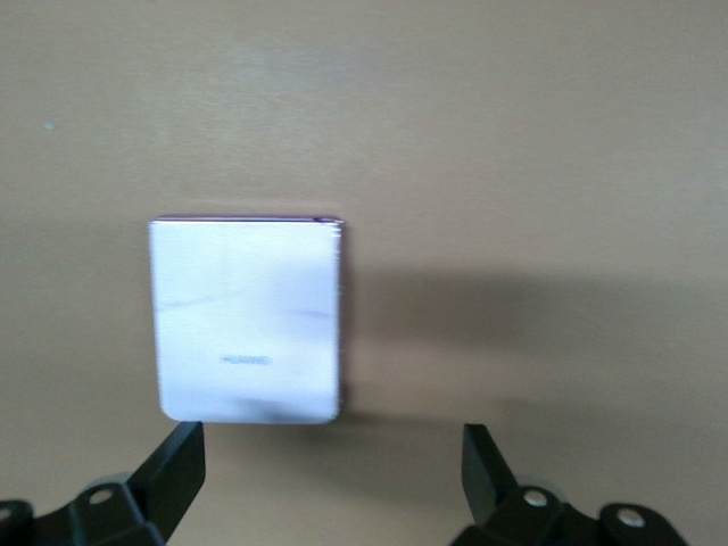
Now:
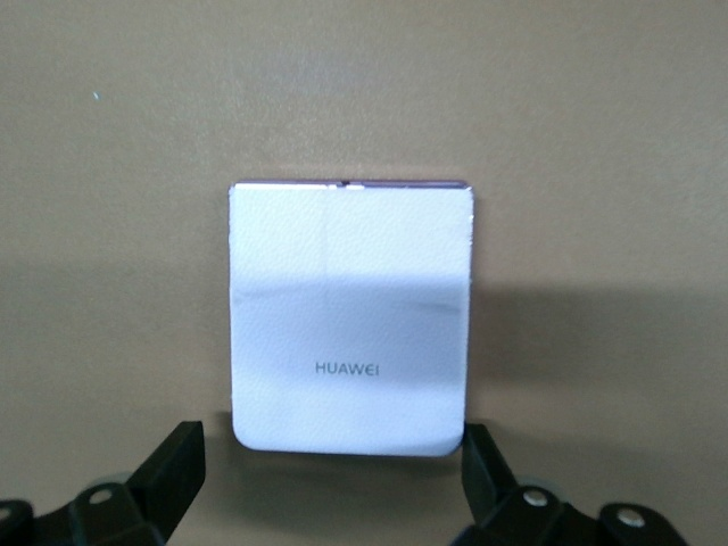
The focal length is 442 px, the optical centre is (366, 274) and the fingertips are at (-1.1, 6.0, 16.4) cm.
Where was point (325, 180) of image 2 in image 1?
[225, 215]
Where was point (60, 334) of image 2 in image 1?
[18, 317]
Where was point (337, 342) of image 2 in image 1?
[238, 341]
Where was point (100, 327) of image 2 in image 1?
[52, 312]
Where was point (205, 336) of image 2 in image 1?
[137, 325]
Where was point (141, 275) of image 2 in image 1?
[87, 276]
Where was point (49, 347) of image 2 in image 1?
[8, 327]
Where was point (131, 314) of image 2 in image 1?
[78, 305]
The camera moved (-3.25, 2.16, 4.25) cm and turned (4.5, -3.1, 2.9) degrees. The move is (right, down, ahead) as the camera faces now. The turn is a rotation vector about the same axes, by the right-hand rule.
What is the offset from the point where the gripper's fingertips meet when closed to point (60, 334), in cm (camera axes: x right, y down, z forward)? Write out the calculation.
Same point in image 1: (18, 317)
Lens distortion: small
Without the rotation = (18, 317) rotated by (-4.5, 3.1, -2.9) degrees = (55, 367)
Shift in y = 367 - 334 = 33 px
Pixels from centre = 367 - 274 = 93 px
Depth = (focal length * move down - pixels from centre * move ahead) / shift = (442 * 2.16 - 93 * 4.25) / 33 = (954.72 - 395.25) / 33 = 559.47 / 33 = 17.0 cm
Right of the camera = (x - centre x) * depth / focal length = (60 - 366) * 17.0 / 442 = -11.8 cm
Down from the camera = (y - centre y) * depth / focal length = (334 - 274) * 17.0 / 442 = 2.3 cm
From the fingertips = (right, down, depth) - fingertips = (-11.8, 2.3, 17.0) - (-1.1, 6.0, 16.4) = (-10.7, -3.7, 0.6) cm
If I closed now, would that point be between the fingertips? no
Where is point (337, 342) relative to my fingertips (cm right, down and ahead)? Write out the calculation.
Same point in image 1: (238, 341)
Lens distortion: small
Without the rotation = (238, 341) rotated by (-4.5, 3.1, -2.9) degrees = (266, 382)
Shift in x = 266 - 337 = -71 px
Pixels from centre = 266 - 366 = -100 px
Depth = (focal length * move right - pixels from centre * move ahead) / shift = (442 * (-3.25) - (-100) * 4.25) / (-71) = (-1436.5 - (-425)) / (-71) = -1011.5 / (-71) = 14.2 cm
Right of the camera = (x - centre x) * depth / focal length = (337 - 366) * 14.2 / 442 = -0.9 cm
Down from the camera = (y - centre y) * depth / focal length = (342 - 274) * 14.2 / 442 = 2.2 cm
From the fingertips = (right, down, depth) - fingertips = (-0.9, 2.2, 14.2) - (-1.1, 6.0, 16.4) = (0.2, -3.8, -2.2) cm
If I closed now, would that point be between the fingertips? no
